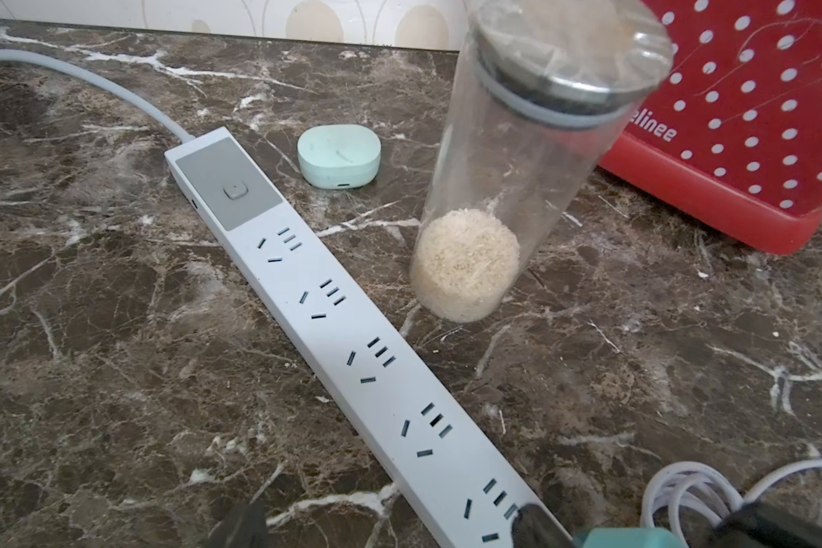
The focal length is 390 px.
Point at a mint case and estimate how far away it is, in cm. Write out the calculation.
Pixel: (339, 157)
Edges: (298, 158), (381, 154)
Apparent span = √((381 − 298)² + (158 − 154)²) = 83 px
True span ≈ 5.8 cm
Distance = focal length × true span ÷ apparent span = 390 × 5.8 ÷ 83 = 27.3 cm
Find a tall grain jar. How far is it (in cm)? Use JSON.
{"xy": [498, 197], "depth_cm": 15.8}
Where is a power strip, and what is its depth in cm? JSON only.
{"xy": [353, 342], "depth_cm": 20.2}
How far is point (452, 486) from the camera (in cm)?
17.6
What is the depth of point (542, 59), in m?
0.116
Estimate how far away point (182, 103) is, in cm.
31.5
